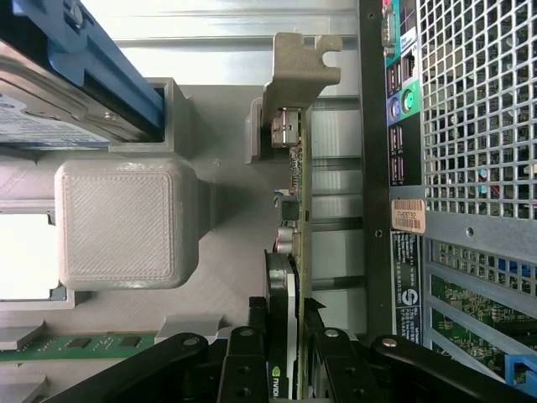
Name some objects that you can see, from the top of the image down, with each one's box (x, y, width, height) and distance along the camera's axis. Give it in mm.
- hard drive: [0, 0, 164, 149]; 89 mm
- white square object: [55, 159, 143, 131]; 70 mm
- white square object: [0, 214, 59, 86]; 188 mm

